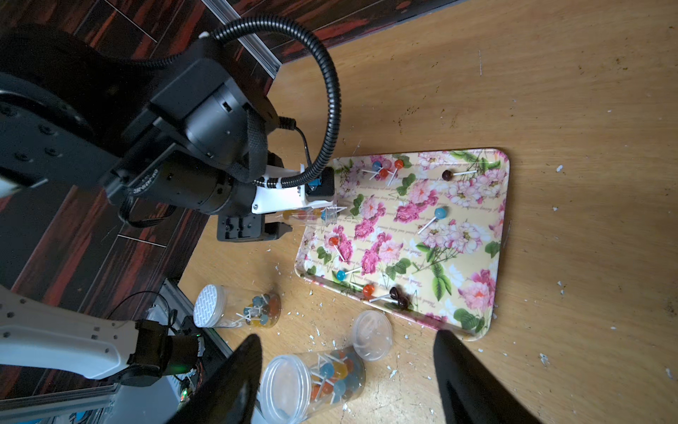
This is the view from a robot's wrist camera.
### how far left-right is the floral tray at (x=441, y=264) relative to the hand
11.7 centimetres right

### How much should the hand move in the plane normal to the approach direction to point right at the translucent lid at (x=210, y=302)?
18.7 centimetres left, 16.7 centimetres down

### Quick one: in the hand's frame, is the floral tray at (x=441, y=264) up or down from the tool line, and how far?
9.5 centimetres down

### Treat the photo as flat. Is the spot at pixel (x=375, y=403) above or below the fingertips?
below

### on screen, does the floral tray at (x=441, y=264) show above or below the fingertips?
above

